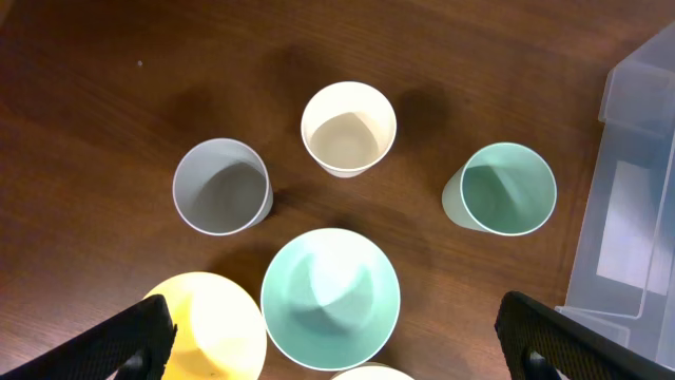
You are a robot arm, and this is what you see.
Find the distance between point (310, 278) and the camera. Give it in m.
0.341 meters
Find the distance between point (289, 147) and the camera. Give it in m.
0.365 meters
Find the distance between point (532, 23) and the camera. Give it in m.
0.389 meters
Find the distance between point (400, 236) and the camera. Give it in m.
0.351 meters
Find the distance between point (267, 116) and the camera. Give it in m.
0.371 meters
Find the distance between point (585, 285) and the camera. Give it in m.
0.342 meters
